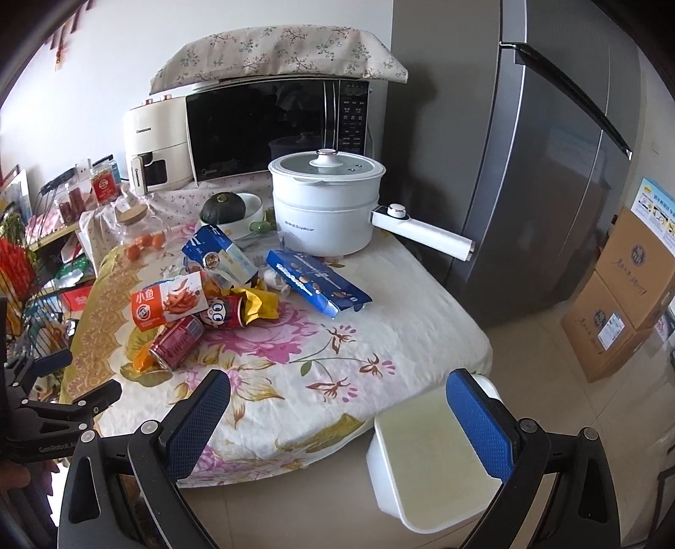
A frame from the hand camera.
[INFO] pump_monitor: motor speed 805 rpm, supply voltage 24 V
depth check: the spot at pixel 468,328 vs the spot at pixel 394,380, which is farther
The spot at pixel 468,328
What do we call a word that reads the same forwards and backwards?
A word that reads the same both ways is called a palindrome.
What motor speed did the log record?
805 rpm
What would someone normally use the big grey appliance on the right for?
Keeping food cold
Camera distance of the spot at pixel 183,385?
30.6 centimeters
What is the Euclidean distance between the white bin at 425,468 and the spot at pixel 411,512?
6.8 centimeters
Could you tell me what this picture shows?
It shows a home kitchen area with a flowery cloth-covered table holding food and appliances, next to a grey fridge, with black gripper jaws in the foreground.
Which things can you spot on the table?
There is a white electric pot, a microwave, snack packets, a drink can, a dark green squash and a jar on the table.
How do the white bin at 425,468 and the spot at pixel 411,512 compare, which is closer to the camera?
The spot at pixel 411,512
